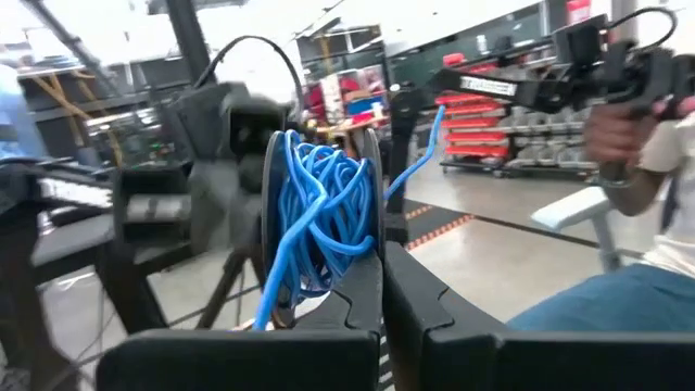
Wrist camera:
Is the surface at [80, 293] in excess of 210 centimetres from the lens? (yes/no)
yes
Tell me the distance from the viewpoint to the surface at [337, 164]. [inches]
Estimated at 4.8 inches.
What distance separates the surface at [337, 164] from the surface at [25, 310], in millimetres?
I get 537 millimetres.
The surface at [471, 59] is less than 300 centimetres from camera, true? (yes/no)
no
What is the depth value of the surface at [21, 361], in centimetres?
It's roughly 44.3 centimetres from the lens.
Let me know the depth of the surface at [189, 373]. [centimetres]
3.5 centimetres or so.
